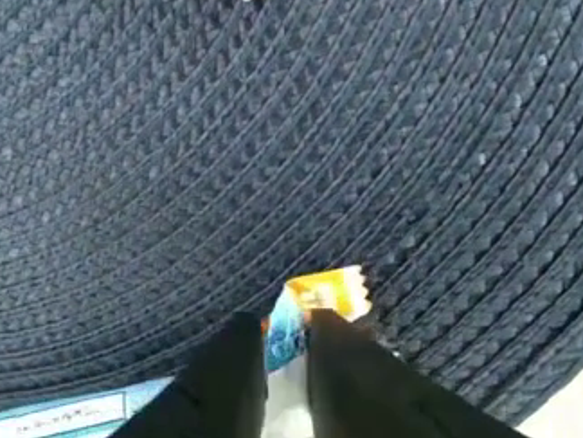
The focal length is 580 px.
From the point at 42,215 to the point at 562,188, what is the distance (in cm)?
10.5

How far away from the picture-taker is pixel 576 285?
112 mm

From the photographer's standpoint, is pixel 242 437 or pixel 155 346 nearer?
pixel 242 437

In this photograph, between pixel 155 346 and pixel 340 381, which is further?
pixel 155 346

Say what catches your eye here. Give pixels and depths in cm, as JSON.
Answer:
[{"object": "blue bar", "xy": [276, 431], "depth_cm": 10.4}]

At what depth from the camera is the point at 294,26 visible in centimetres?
11.2

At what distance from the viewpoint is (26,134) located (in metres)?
0.12

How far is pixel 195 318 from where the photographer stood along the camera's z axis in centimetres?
12.4

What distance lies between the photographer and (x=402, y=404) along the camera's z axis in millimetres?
69

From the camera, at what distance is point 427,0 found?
0.11 metres

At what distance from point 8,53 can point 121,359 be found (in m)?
0.07

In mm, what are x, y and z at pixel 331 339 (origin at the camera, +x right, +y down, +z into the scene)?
(6, 19, 91)

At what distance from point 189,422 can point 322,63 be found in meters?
0.07

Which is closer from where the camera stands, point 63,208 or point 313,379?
point 313,379

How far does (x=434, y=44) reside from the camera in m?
0.11

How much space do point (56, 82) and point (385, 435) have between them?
0.10m

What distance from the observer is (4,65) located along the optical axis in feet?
0.39

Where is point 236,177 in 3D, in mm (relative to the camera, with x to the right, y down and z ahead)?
(-11, -8, 119)
